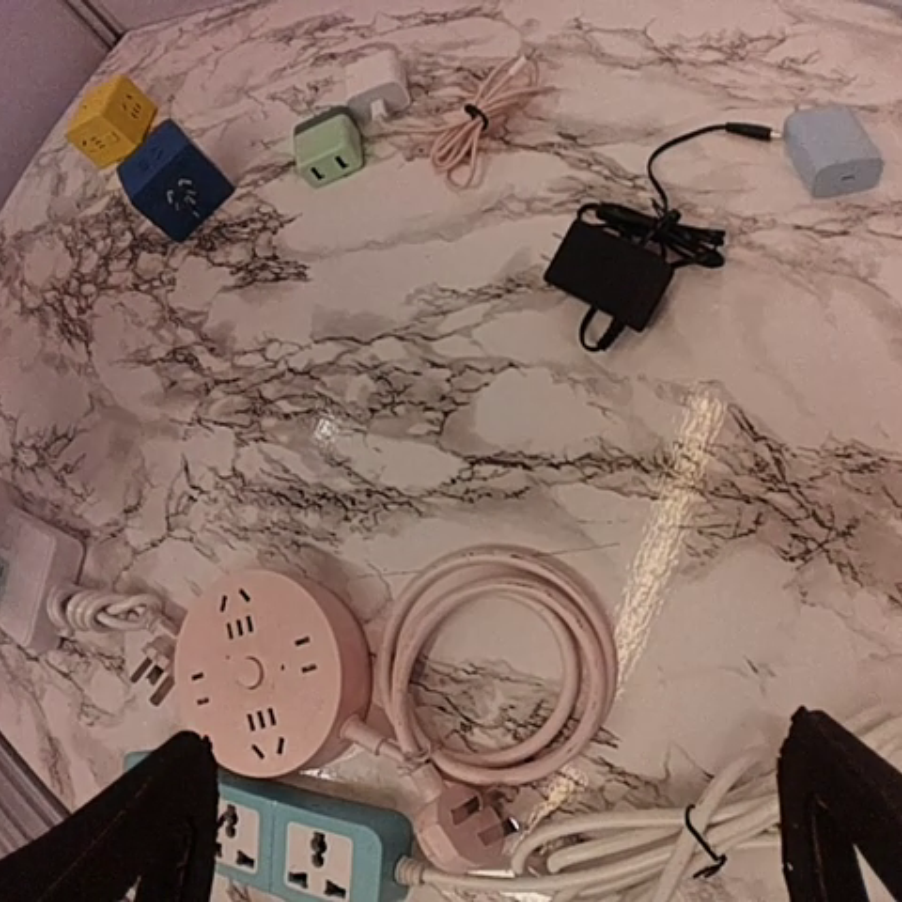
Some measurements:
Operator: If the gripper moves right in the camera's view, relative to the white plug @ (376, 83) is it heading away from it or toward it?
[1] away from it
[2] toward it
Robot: [1]
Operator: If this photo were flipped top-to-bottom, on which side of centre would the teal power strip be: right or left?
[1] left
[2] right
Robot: [1]
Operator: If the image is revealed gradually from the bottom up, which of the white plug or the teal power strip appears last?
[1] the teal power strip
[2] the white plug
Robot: [2]
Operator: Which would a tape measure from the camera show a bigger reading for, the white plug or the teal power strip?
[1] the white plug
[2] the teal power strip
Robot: [1]
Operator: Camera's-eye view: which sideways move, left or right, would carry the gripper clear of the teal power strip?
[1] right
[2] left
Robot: [1]
